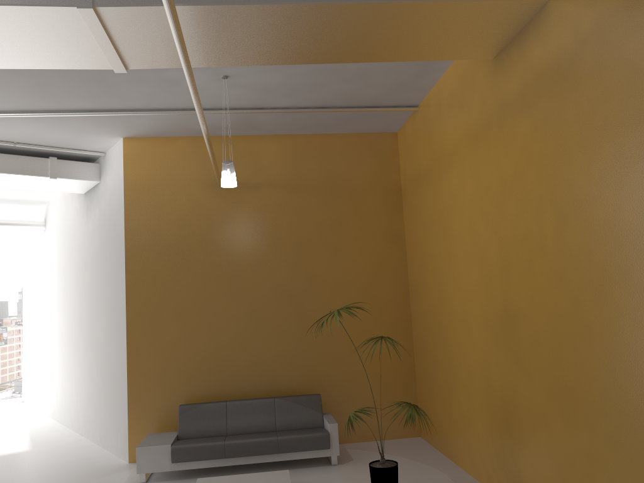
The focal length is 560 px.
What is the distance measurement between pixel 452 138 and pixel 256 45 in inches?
105

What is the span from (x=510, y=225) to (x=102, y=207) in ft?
21.0

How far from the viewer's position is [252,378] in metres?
7.80

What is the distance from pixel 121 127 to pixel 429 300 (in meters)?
4.74

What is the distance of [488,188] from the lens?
5.34 m

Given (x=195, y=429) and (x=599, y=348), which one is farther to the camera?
(x=195, y=429)

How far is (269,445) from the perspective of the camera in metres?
6.67

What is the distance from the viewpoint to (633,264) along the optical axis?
335cm

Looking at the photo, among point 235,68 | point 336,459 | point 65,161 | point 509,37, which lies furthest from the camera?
point 65,161

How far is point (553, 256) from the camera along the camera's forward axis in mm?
4230

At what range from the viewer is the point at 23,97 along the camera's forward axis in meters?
6.36

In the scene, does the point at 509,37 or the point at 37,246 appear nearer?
the point at 509,37

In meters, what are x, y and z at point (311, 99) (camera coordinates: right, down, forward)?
(-0.13, -1.77, 6.93)

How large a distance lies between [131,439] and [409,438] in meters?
3.83

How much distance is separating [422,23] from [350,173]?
13.3 feet

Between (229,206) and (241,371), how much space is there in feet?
7.69

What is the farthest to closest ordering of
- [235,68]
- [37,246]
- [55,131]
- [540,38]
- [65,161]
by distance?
[37,246]
[65,161]
[55,131]
[235,68]
[540,38]

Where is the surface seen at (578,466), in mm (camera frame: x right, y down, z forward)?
(1852, 1625, 4020)

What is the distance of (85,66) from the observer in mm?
4599

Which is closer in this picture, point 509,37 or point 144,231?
point 509,37

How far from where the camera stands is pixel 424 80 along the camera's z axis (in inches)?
258

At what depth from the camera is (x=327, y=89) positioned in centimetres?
666

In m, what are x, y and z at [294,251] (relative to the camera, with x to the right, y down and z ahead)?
(-0.40, 0.15, 8.08)
